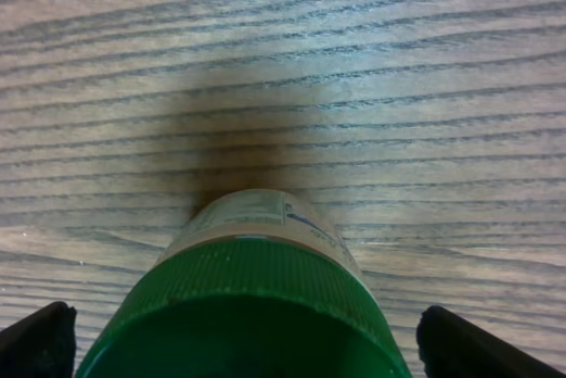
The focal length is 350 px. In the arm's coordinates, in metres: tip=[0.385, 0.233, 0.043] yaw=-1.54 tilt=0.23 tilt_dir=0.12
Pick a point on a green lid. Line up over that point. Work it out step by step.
Green lid: at (248, 315)
Going straight down, the gripper lands at: (258, 256)
Offset right in the image ≈ 0.000 m
Offset up in the image ≈ 0.024 m, ignoring height (the point only appears below the landing spot because of the viewpoint)
Image right, in the arm's axes = (cos(yaw), sin(yaw)) = (cos(-1.54), sin(-1.54)) = (0.031, -1.000)
Image up, in the arm's axes = (-sin(yaw), cos(yaw)) = (1.000, 0.031)
Move = offset right × image right + offset up × image up = 0.000 × (0.031, -1.000) + 0.024 × (1.000, 0.031) = (0.024, 0.001) m
Target = tip + move = (0.385, 0.233) + (0.024, 0.001) = (0.409, 0.234) m
Distance to move = √(0.024² + 0.001²) = 0.024 m
Lined up to begin with (within 0.02 m)? 0.024 ≥ 0.02, so no
